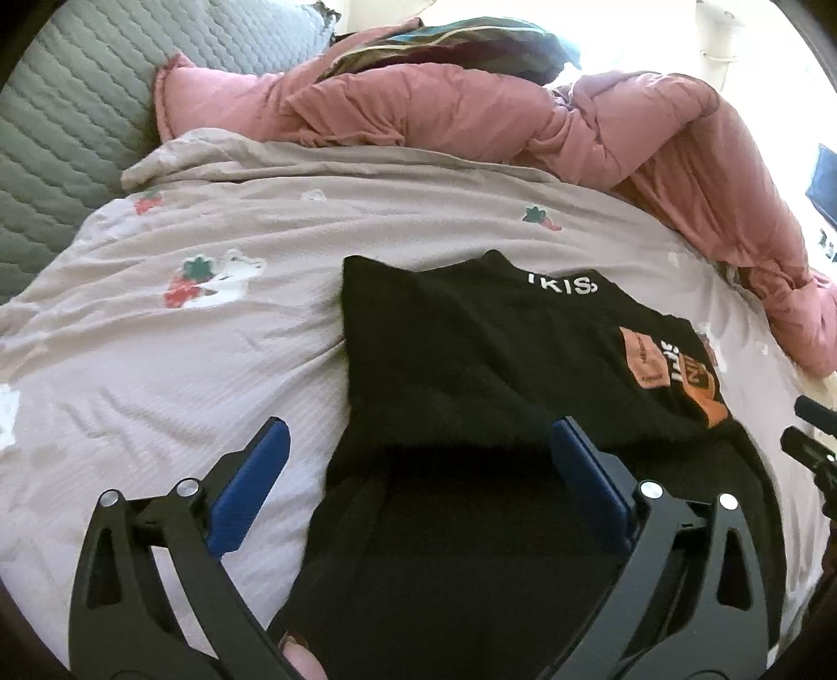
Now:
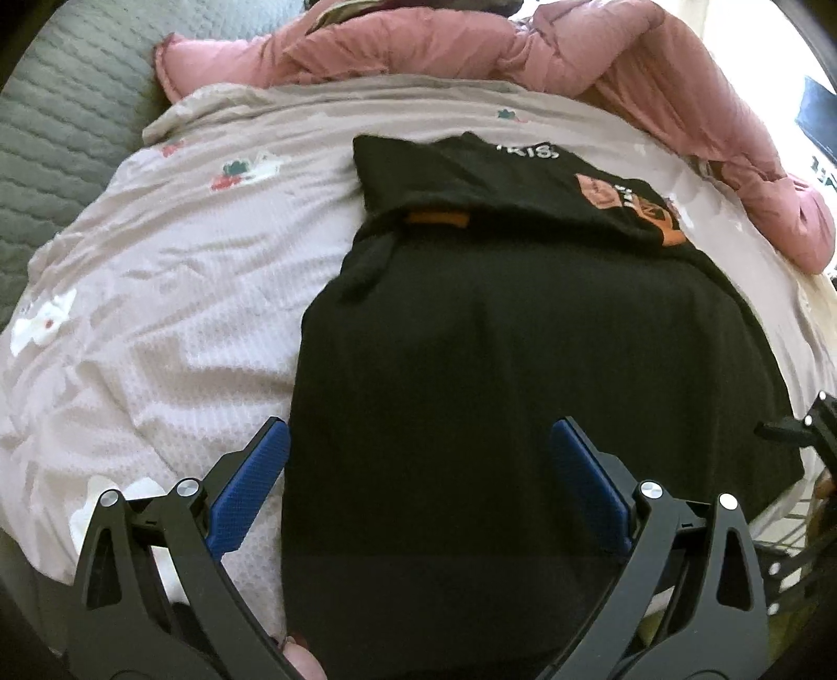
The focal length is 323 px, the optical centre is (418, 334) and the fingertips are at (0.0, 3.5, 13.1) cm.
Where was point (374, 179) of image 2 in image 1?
[363, 349]
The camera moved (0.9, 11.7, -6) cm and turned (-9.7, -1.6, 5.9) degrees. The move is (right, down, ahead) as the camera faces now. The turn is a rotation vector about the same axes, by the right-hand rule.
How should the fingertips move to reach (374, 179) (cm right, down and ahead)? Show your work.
Match in image 1: (363, 349)
Lens distortion: too large to triangulate
Depth by eye ≈ 26.0 cm
Right of the camera ≈ -3.8 cm
Down from the camera ≈ -13.6 cm
From the fingertips = (right, down, depth) - fingertips = (-3.8, -13.6, 26.0) - (0.0, 3.5, 13.1) = (-3.8, -17.1, 12.9) cm
Is that point where the fingertips would close? no
